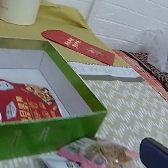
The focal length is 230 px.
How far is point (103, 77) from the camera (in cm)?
54.4
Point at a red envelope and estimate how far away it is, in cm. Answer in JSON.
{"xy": [78, 47], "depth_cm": 65.3}
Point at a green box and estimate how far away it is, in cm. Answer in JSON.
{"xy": [16, 138], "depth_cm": 24.7}
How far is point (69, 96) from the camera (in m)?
0.380
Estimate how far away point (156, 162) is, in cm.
11.0
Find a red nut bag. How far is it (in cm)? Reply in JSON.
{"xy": [25, 104], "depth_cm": 33.5}
